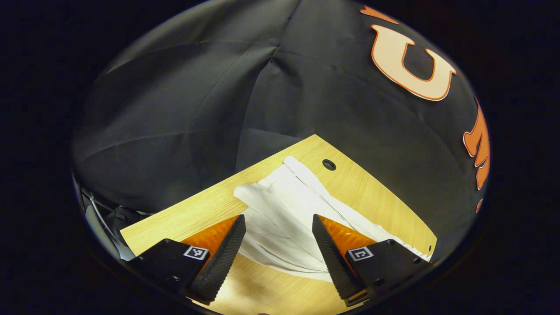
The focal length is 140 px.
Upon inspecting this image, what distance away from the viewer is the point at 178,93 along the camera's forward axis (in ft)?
0.893

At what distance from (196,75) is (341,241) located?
471 mm

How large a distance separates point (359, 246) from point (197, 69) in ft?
1.595

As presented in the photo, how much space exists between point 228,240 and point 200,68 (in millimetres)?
430

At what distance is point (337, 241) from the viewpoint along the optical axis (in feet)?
0.278

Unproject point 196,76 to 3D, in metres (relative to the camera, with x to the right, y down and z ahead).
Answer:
(-0.229, -0.263, 0.267)

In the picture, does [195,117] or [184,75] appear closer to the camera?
[184,75]

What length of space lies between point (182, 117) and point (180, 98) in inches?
2.86

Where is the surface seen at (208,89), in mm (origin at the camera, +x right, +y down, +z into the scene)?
(-208, -235, 317)

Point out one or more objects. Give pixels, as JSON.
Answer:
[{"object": "black cloth wall", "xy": [175, 109]}]

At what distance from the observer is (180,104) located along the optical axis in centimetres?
29.9

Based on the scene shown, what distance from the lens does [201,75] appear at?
270 mm

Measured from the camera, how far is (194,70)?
0.813ft

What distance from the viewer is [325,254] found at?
85 mm

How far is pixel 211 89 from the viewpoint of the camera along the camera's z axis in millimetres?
323

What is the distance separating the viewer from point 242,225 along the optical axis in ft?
0.427
